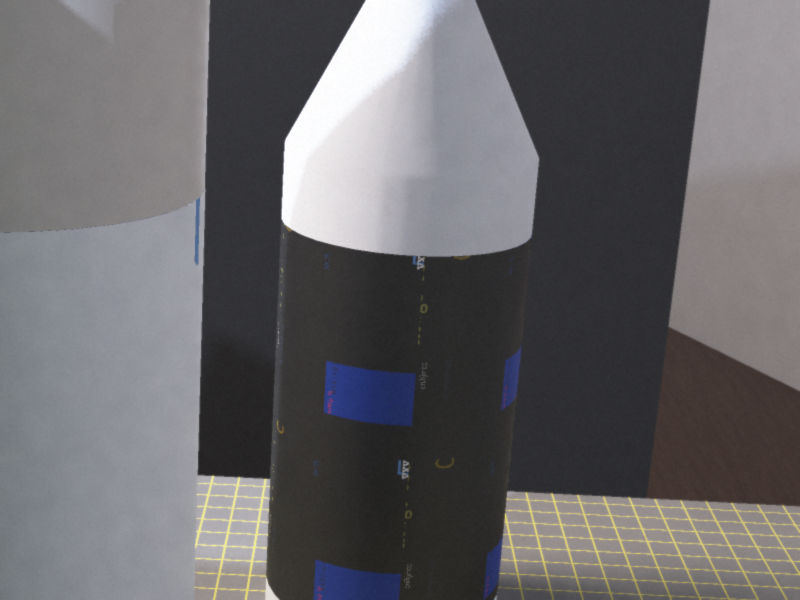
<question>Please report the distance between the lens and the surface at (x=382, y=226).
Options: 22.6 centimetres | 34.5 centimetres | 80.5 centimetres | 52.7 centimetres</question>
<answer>34.5 centimetres</answer>
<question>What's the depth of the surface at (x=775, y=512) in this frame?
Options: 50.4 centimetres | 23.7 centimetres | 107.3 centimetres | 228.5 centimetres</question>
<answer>50.4 centimetres</answer>
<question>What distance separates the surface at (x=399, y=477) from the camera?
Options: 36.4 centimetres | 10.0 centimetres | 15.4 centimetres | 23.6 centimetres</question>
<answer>36.4 centimetres</answer>
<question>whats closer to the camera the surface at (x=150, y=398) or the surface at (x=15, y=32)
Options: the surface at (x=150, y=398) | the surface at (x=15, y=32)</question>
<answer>the surface at (x=15, y=32)</answer>
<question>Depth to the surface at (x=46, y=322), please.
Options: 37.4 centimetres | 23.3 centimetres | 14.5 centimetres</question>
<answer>23.3 centimetres</answer>
